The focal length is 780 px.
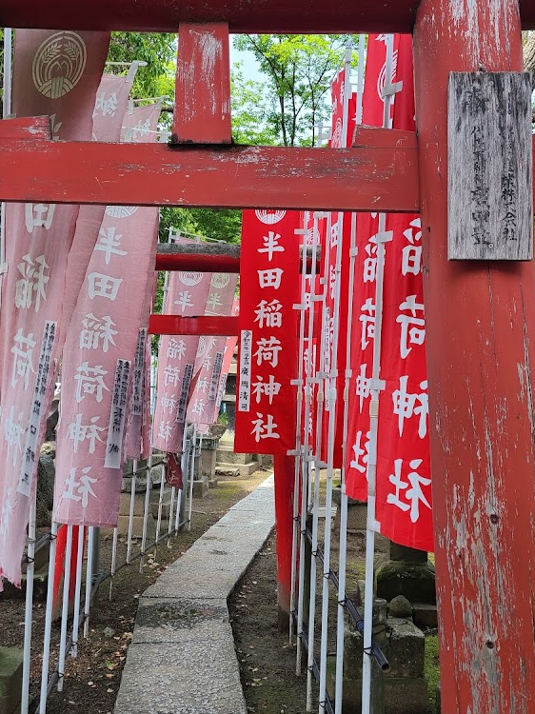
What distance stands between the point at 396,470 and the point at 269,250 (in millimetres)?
3586

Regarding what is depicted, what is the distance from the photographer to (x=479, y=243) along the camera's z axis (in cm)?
265

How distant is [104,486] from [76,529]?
4.11 feet

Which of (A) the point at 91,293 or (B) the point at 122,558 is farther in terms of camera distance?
(B) the point at 122,558

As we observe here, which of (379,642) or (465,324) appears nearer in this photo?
(465,324)

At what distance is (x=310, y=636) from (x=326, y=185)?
333cm

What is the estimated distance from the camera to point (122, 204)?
299 centimetres

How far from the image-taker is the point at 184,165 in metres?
2.95

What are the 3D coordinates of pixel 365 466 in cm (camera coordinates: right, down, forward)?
(45, 51, 362)

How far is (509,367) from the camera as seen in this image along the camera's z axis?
2662mm

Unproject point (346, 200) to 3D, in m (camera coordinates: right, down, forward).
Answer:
(0.29, -0.58, 2.91)

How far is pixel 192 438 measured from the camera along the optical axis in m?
12.2

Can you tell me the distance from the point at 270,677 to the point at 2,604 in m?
2.86

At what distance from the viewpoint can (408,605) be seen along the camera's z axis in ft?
17.6

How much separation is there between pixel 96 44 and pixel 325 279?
95.3 inches

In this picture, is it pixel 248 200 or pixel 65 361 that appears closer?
pixel 248 200

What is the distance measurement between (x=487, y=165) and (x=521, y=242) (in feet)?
0.94

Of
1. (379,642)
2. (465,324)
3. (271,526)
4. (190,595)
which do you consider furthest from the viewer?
(271,526)

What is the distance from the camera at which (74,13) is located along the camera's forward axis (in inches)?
122

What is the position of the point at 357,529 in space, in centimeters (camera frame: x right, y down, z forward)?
(141, 271, 1220)

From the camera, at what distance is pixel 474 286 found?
2.70m

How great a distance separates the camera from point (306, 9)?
309 cm

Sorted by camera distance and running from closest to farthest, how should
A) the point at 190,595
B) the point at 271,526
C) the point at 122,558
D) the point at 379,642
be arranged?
1. the point at 379,642
2. the point at 190,595
3. the point at 122,558
4. the point at 271,526
